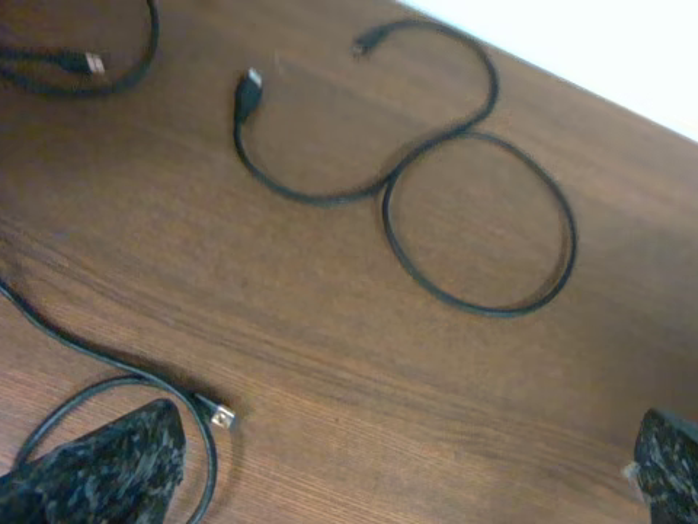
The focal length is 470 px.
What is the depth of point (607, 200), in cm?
48.0
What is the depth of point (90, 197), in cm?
35.0
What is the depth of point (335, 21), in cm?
48.2
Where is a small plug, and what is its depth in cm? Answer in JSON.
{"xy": [249, 92], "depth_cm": 40.9}
